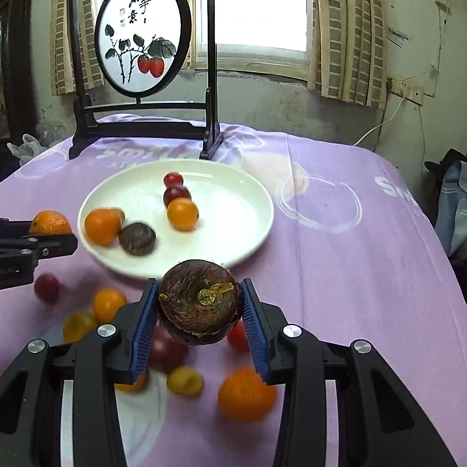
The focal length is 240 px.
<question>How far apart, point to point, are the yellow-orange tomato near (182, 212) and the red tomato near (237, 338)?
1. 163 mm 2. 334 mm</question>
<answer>1</answer>
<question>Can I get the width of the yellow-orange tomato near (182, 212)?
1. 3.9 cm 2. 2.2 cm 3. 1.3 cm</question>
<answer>1</answer>
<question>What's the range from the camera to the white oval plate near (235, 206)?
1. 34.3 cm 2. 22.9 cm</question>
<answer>1</answer>
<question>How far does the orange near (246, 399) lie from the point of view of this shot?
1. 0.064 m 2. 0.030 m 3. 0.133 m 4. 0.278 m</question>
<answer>3</answer>
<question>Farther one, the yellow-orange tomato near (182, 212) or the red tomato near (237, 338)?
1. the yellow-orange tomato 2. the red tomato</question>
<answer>1</answer>
